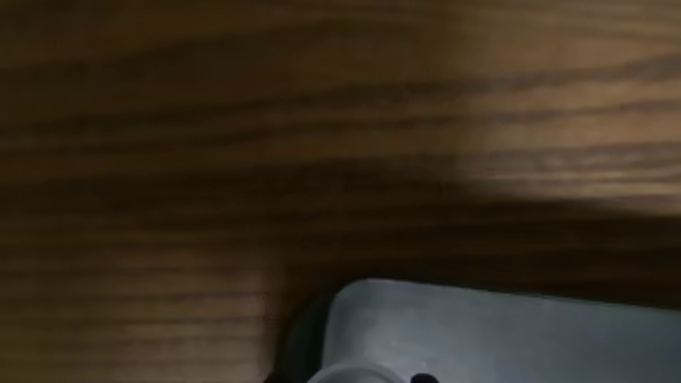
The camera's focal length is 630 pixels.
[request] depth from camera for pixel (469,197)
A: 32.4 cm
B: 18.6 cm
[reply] B: 18.6 cm
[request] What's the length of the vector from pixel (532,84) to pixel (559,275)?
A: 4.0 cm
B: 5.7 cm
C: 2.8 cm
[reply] B: 5.7 cm
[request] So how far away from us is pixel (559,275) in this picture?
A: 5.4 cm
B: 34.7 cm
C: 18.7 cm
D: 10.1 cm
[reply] C: 18.7 cm
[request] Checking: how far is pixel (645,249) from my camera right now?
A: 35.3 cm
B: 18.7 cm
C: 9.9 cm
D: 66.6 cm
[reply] B: 18.7 cm
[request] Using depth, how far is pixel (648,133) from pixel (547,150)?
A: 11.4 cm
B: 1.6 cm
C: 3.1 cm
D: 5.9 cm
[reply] C: 3.1 cm
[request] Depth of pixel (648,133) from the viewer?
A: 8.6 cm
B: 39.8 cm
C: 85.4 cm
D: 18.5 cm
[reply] D: 18.5 cm
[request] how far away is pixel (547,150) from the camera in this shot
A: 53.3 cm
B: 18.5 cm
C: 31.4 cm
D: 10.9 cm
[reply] B: 18.5 cm
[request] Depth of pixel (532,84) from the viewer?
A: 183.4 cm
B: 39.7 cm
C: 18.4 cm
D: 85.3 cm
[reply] C: 18.4 cm
